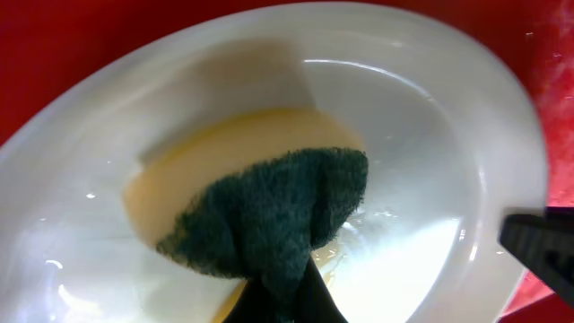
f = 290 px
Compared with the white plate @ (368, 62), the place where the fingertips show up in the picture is lower.
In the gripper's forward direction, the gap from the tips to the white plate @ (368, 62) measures 1.6 centimetres.
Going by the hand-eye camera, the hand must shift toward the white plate up.
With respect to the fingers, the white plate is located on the right.
